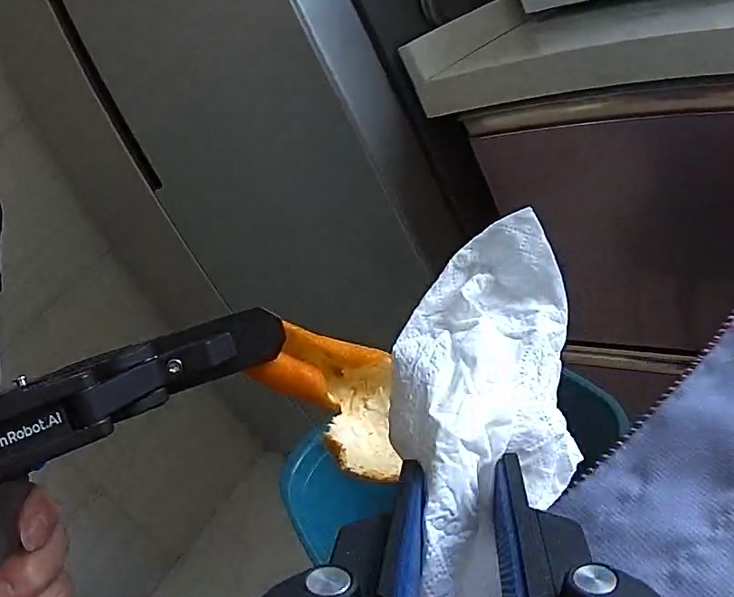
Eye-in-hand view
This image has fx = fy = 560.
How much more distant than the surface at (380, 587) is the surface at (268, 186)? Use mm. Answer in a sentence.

How much farther the surface at (268, 186) is than the surface at (380, 587) from the camera: 609mm.

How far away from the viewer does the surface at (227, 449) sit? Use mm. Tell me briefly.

Measured from the camera, the surface at (227, 449) is 1481mm away.

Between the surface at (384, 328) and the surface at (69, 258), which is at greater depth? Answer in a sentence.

For the surface at (384, 328) versus the surface at (69, 258), the deeper object is the surface at (69, 258).

